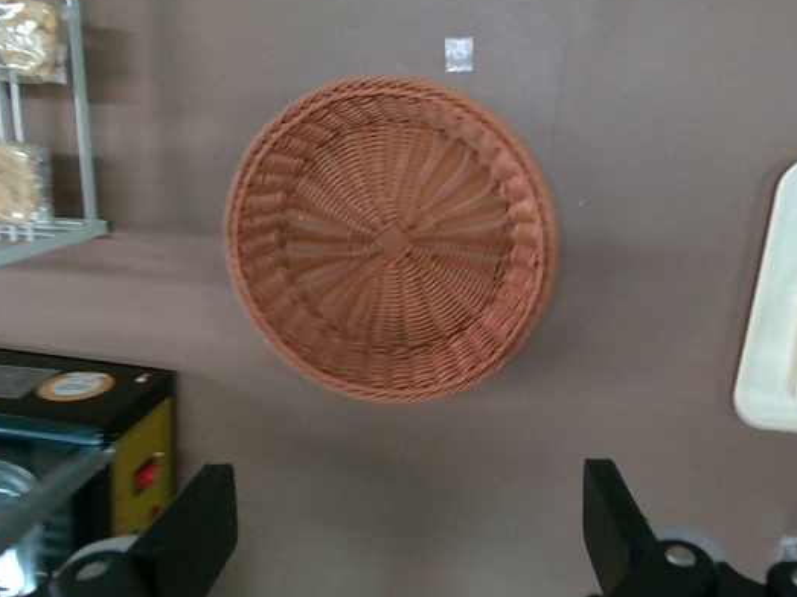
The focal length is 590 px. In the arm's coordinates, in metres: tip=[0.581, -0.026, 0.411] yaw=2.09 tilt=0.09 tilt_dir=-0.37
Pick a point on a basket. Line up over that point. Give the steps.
Basket: at (392, 226)
Spot straight below the gripper: (465, 213)
Offset right in the picture: about -0.069 m
Offset up in the picture: about -0.011 m
Picture right, in the arm's axes = (cos(yaw), sin(yaw)) = (cos(2.09), sin(2.09)) = (-0.496, 0.868)
Picture up, in the arm's axes = (-sin(yaw), cos(yaw)) = (-0.868, -0.496)
Move = offset right * picture right + offset up * picture up = -0.069 * (-0.496, 0.868) + (-0.011) * (-0.868, -0.496) = (0.044, -0.054) m
Target = tip + move = (0.581, -0.026) + (0.044, -0.054) = (0.625, -0.080) m
Length of the move = sqrt(0.044^2 + (-0.054)^2) = 0.070 m
Lined up before moving (within 0.02 m)? 0.070 >= 0.02, so no
